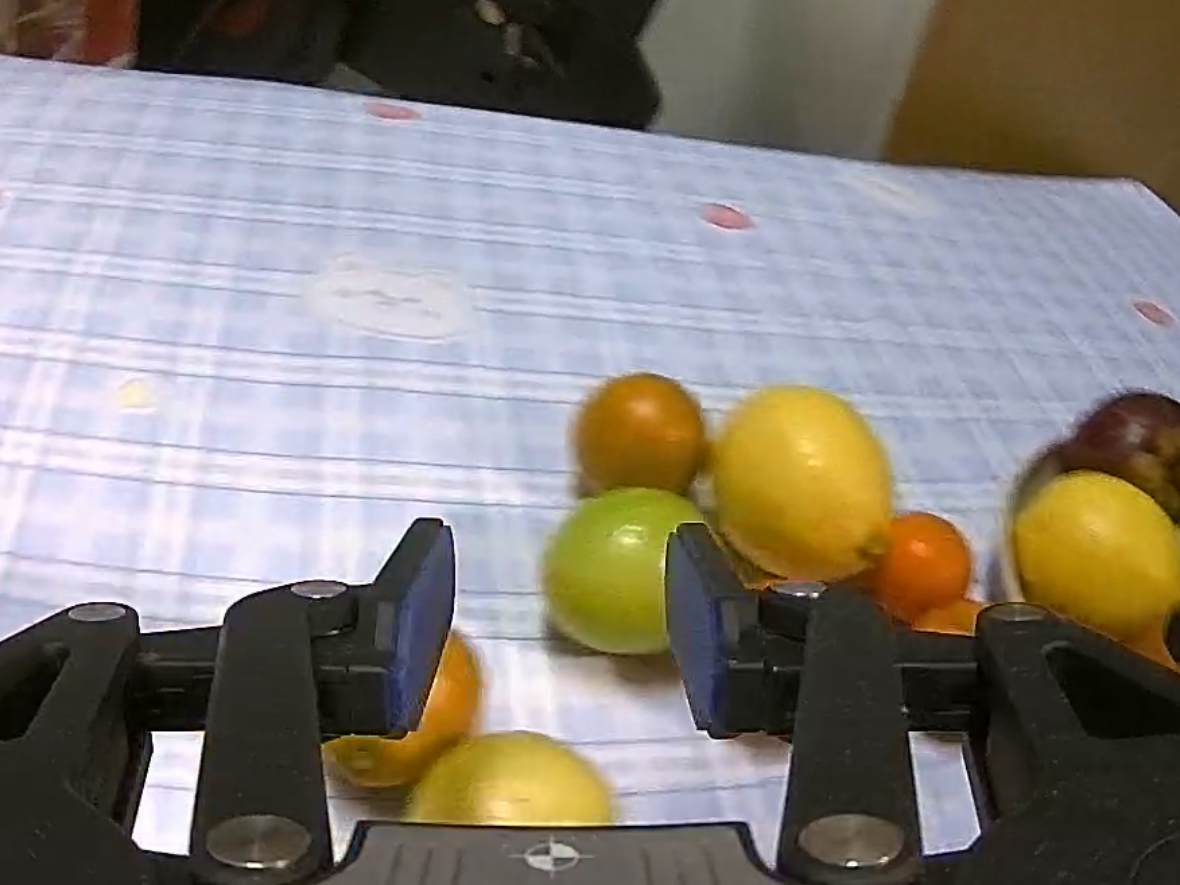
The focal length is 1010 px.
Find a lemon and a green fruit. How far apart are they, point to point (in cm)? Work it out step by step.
Lemon: pixel (800, 474), depth ≈ 26.6 cm
Green fruit: pixel (606, 552), depth ≈ 24.0 cm
Offset across the image ≈ 5.6 cm
Depth offset = 26.6 - 24.0 = 2.6 cm
Distance = √(offset across the image² + depth offset²) = √(5.6² + 2.6²) = 6.2 cm
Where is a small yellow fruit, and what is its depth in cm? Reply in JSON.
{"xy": [493, 777], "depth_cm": 18.0}
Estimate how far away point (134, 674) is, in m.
0.085
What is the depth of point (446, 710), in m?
0.199
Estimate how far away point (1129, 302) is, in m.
0.494
